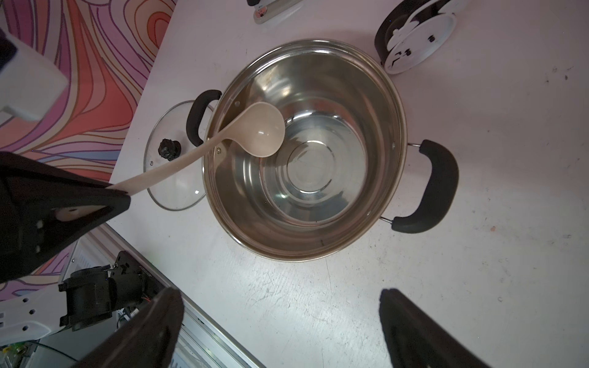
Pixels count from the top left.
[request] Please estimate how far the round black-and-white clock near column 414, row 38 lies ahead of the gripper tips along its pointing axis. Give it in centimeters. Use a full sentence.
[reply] Along the tool axis, the round black-and-white clock near column 414, row 38 sits beyond the tool tip by 26.2 cm.
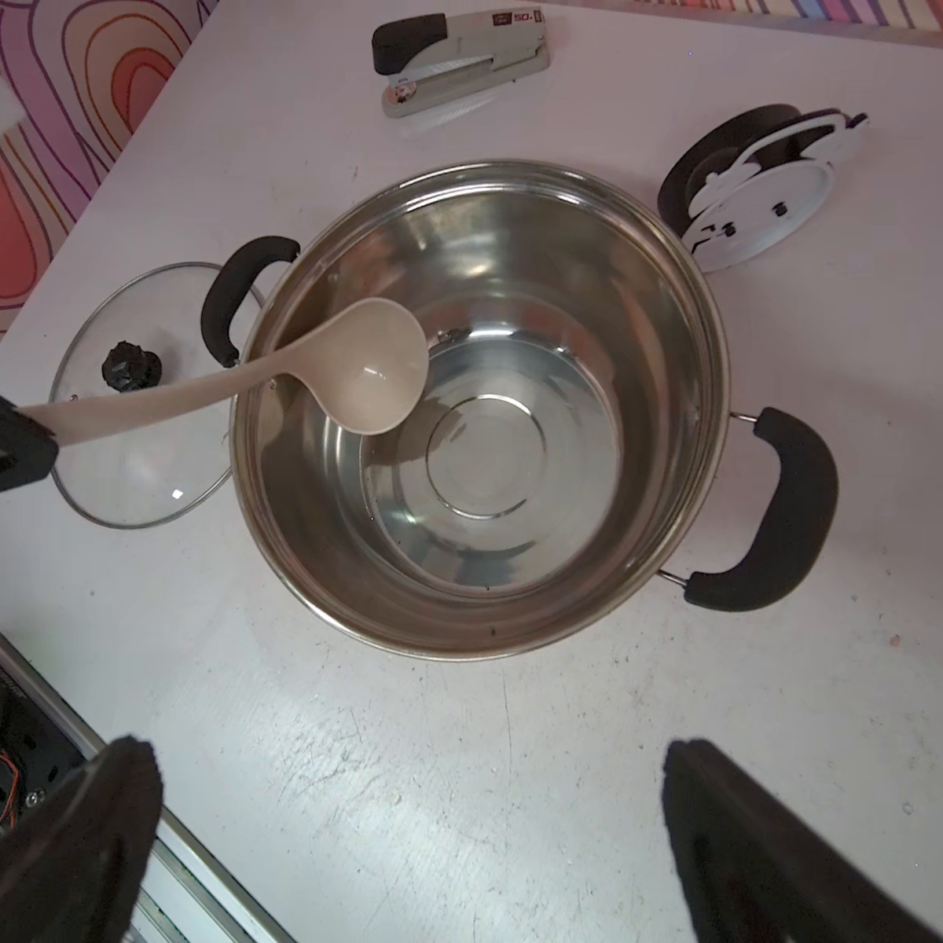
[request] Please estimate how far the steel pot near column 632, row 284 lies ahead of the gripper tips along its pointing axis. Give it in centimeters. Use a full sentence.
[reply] Along the tool axis, the steel pot near column 632, row 284 sits beyond the tool tip by 24.9 cm.
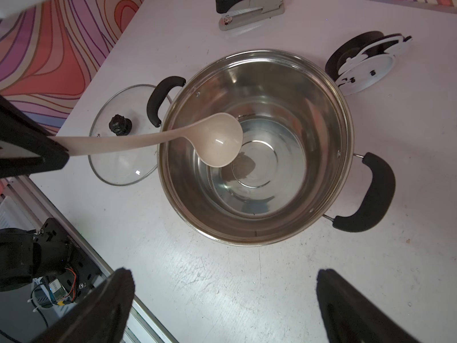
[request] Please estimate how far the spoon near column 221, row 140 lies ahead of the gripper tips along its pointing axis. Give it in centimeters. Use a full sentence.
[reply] Along the tool axis, the spoon near column 221, row 140 sits beyond the tool tip by 24.1 cm.
